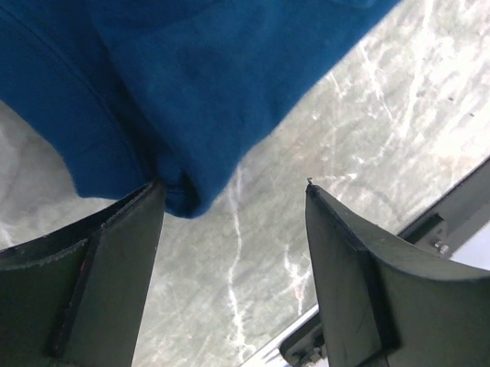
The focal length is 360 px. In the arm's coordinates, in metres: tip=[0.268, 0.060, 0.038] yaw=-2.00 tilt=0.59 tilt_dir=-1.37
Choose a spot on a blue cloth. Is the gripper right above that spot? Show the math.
Blue cloth: pixel (153, 49)
Going straight down, the gripper lands at: (227, 181)
Offset right in the image: about -0.022 m
Offset up in the image: about 0.057 m
Image right, in the arm's axes = (cos(yaw), sin(yaw)) = (cos(-2.00), sin(-2.00)) = (-0.416, -0.909)
Image up, in the arm's axes = (-sin(yaw), cos(yaw)) = (0.909, -0.416)
Move = offset right * image right + offset up * image up = -0.022 * (-0.416, -0.909) + 0.057 * (0.909, -0.416) = (0.061, -0.004) m
New position = tip + move = (0.268, 0.060) + (0.061, -0.004) = (0.329, 0.056) m
Length of the move = sqrt(0.061^2 + (-0.004)^2) = 0.061 m
Lined up (within 0.02 m)? 0.061 >= 0.02, so no
